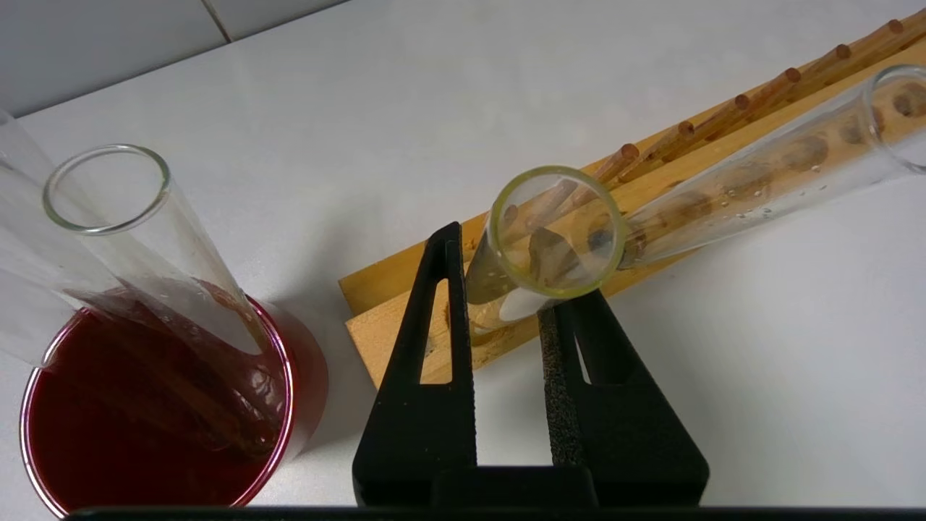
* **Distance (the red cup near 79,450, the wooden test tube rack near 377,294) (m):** 0.123
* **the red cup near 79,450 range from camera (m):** 0.151
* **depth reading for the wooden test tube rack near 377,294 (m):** 0.230
